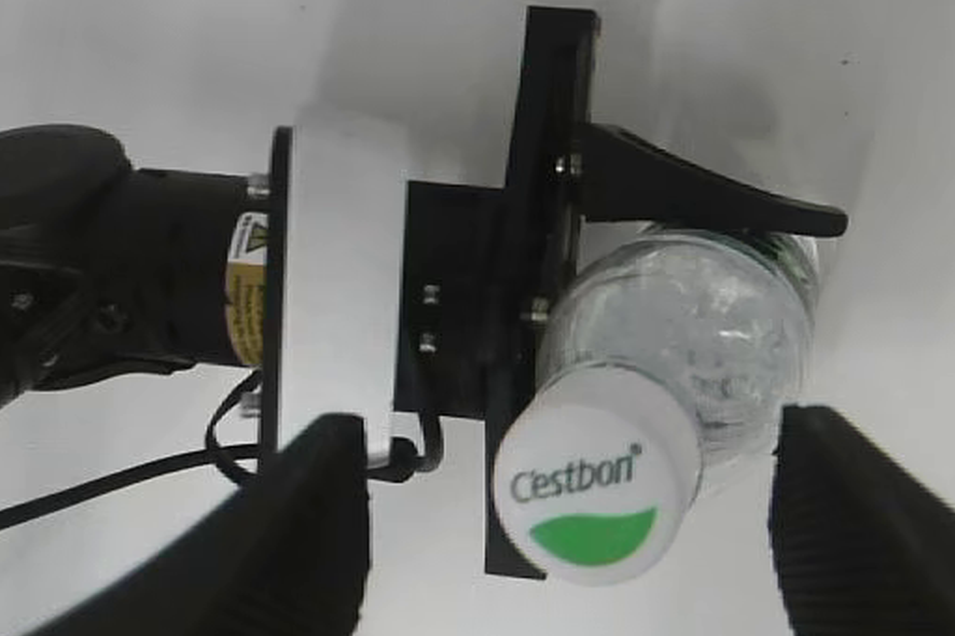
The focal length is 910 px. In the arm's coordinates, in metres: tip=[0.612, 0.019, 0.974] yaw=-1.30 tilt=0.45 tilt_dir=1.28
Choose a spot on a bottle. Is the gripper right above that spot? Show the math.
Bottle: at (674, 355)
Where the gripper would land: (610, 436)
Gap right in the image ~ -0.004 m
Gap up in the image ~ -0.002 m
Image right, in the arm's axes = (cos(yaw), sin(yaw)) = (cos(-1.30), sin(-1.30)) = (0.267, -0.964)
Image up, in the arm's axes = (-sin(yaw), cos(yaw)) = (0.964, 0.267)
Move = gap right * image right + gap up * image up = -0.004 * (0.267, -0.964) + (-0.002) * (0.964, 0.267) = (-0.003, 0.003) m
Goal = tip + move = (0.612, 0.019) + (-0.003, 0.003) = (0.609, 0.022) m
Distance to move = sqrt((-0.003)**2 + 0.003**2) = 0.004 m
Lined up (within 0.02 m)? 0.004 < 0.02, so yes
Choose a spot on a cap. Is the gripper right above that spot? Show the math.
Cap: at (599, 463)
Where the gripper would land: (610, 436)
Gap right in the image ~ -0.001 m
Gap up in the image ~ -0.004 m
Image right, in the arm's axes = (cos(yaw), sin(yaw)) = (cos(-1.30), sin(-1.30)) = (0.267, -0.964)
Image up, in the arm's axes = (-sin(yaw), cos(yaw)) = (0.964, 0.267)
Move = gap right * image right + gap up * image up = -0.001 * (0.267, -0.964) + (-0.004) * (0.964, 0.267) = (-0.004, 0.000) m
Goal = tip + move = (0.612, 0.019) + (-0.004, 0.000) = (0.608, 0.019) m
Distance to move = sqrt((-0.004)**2 + 0.000**2) = 0.004 m
Lined up (within 0.02 m)? 0.004 < 0.02, so yes
